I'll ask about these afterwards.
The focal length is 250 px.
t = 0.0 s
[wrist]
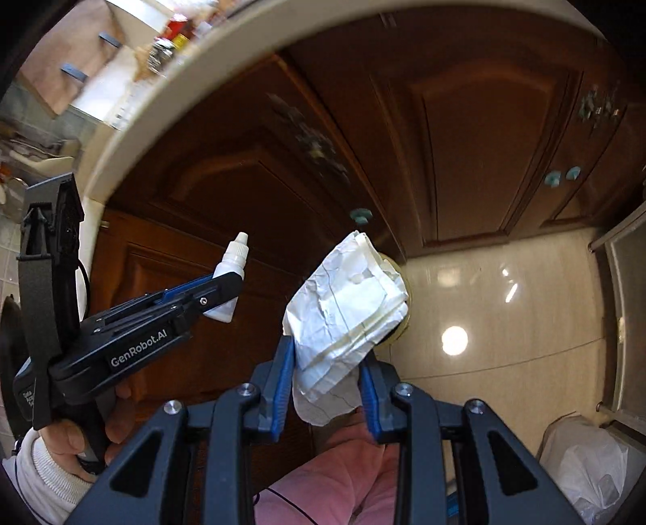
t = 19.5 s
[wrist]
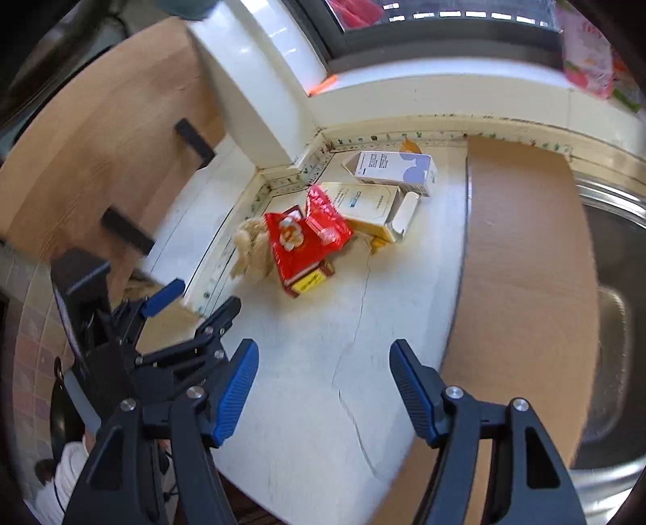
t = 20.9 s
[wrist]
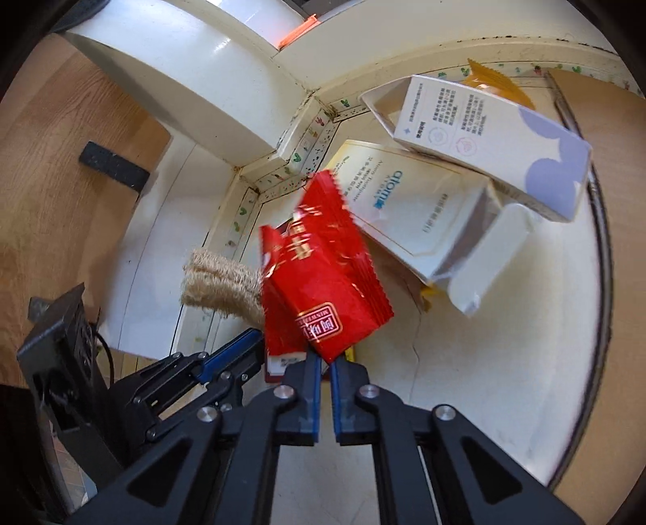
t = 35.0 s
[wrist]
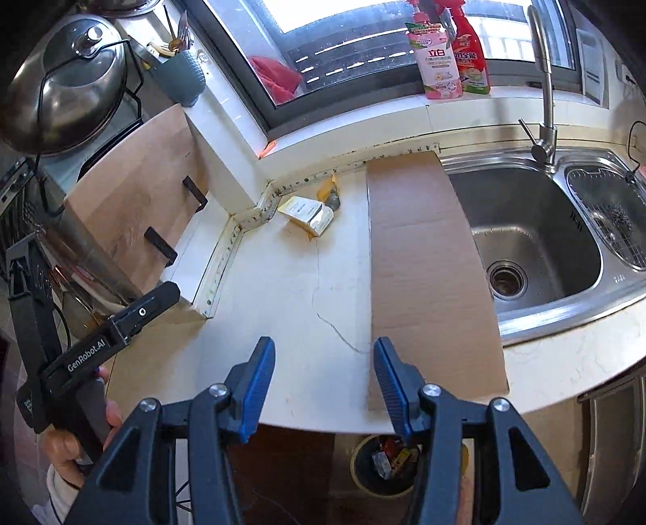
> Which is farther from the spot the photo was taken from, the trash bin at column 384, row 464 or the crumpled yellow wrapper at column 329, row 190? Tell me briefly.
The trash bin is farther.
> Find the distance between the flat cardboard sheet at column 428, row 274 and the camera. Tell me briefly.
The depth is 31.9 cm.
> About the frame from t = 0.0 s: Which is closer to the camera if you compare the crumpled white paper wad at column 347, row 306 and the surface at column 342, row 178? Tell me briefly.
Looks like the crumpled white paper wad at column 347, row 306.
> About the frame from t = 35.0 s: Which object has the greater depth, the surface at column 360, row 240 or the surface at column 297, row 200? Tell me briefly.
That would be the surface at column 297, row 200.
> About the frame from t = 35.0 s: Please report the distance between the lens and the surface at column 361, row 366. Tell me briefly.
29.5 cm from the camera.
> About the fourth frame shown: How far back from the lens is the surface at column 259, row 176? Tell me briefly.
Approximately 59.3 cm.
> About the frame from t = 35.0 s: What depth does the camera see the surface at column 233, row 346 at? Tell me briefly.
Roughly 40.2 cm from the viewpoint.
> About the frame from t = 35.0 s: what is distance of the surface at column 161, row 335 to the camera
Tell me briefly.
About 52.1 cm.
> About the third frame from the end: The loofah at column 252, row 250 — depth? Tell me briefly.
Roughly 28.9 cm from the viewpoint.
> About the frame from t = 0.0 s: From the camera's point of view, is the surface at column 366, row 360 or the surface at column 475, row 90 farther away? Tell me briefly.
That would be the surface at column 475, row 90.
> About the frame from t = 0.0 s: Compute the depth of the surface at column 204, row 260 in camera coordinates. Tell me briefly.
Approximately 47.8 cm.
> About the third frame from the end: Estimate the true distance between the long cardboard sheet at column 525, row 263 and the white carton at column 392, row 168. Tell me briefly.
Somewhere around 16.9 cm.
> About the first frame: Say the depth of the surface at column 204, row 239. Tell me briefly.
Roughly 47.5 cm.
